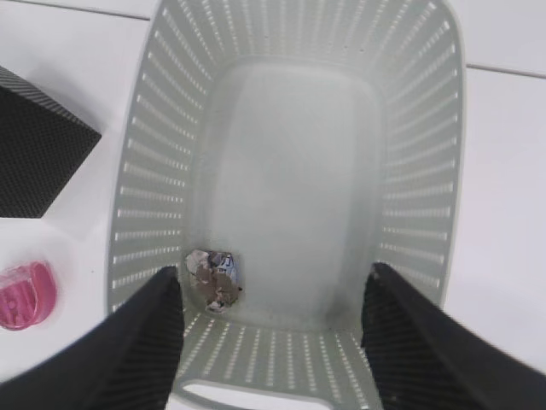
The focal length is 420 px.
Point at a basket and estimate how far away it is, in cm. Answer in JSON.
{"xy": [293, 143], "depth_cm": 28.6}
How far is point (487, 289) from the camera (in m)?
0.276
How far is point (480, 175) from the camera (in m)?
0.283
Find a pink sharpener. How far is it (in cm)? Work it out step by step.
Position in the image: (27, 286)
Edge pixels: (28, 264), (28, 326)
Span in the image = 326 − 264 = 62 px
Physical span ≈ 3.9 cm
Depth = focal length × physical span / span in the image = 420 × 3.9 / 62 = 26.4 cm
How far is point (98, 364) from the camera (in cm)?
7.2
